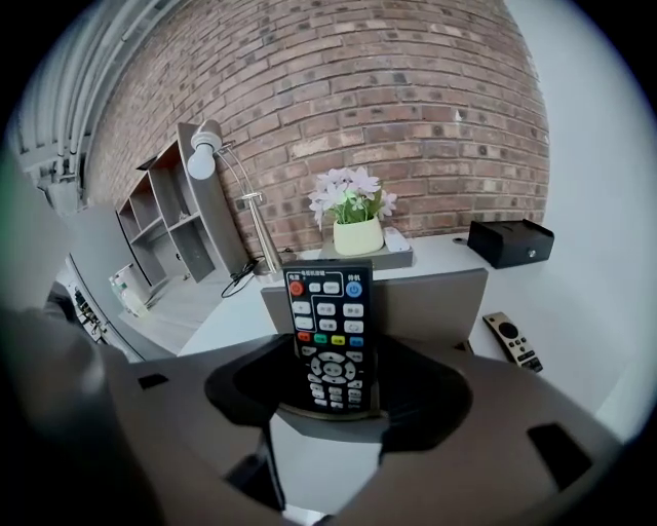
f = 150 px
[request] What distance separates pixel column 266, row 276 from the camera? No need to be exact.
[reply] 0.44 meters.
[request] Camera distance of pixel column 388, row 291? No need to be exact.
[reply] 0.09 meters.
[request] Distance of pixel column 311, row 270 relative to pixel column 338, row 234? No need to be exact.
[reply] 0.30 meters.
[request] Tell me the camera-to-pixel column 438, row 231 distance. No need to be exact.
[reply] 0.48 meters.
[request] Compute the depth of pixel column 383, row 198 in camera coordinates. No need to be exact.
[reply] 0.37 meters.
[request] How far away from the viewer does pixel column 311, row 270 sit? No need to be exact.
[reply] 0.08 meters.
